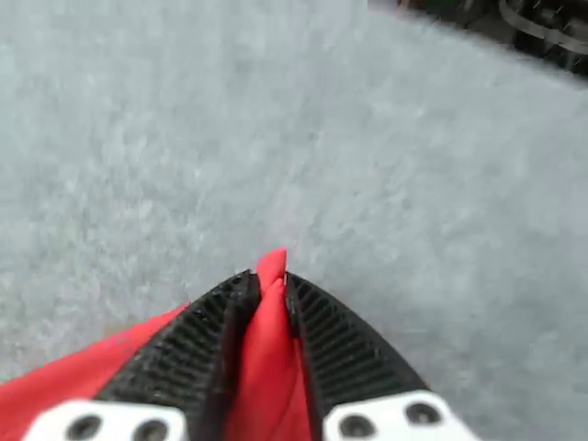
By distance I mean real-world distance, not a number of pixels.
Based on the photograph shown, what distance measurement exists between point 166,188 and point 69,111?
0.194 feet

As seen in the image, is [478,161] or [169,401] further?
[478,161]

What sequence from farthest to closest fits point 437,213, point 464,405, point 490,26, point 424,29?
point 490,26, point 424,29, point 437,213, point 464,405

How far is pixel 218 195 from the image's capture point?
17.4 centimetres

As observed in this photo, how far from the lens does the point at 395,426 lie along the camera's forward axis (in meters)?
0.073

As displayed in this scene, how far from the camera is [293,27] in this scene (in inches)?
8.21

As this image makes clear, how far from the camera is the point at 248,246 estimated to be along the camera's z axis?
0.167 m

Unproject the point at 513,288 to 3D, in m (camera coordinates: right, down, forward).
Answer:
(0.088, 0.029, 0.164)

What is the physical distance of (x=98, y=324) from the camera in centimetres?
15.4

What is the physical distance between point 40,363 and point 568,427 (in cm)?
18.9

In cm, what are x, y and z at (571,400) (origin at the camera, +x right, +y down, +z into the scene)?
(10.3, 6.7, 15.1)

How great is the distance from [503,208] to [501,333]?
5.2cm

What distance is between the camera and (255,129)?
18.6 cm

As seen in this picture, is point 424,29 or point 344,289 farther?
point 424,29

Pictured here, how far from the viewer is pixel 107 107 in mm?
187

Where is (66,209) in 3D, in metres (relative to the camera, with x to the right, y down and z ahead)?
(-0.090, -0.002, 0.170)

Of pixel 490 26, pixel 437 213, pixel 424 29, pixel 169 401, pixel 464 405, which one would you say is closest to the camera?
pixel 169 401

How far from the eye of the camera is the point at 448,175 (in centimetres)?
18.2

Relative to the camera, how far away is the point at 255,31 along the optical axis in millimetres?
207

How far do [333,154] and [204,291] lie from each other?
80mm

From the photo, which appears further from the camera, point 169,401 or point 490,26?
point 490,26

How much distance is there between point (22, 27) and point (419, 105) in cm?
19.4

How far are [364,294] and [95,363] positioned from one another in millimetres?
96
